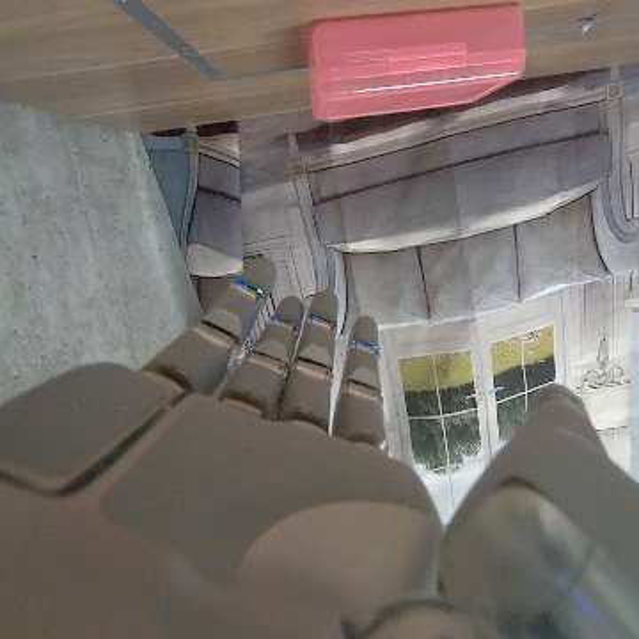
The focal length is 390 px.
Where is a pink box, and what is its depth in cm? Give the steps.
Location: (418, 61)
Opposite edges: (311, 72), (525, 51)
Span in the image = sqrt((525 - 311)^2 + (72 - 51)^2) = 215 px
Physical span ≈ 20.5 cm
Depth = focal length * physical span / span in the image = 390 * 20.5 / 215 = 37.2 cm
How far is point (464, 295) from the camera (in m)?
0.80
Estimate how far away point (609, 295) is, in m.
0.84
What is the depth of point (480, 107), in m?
0.72
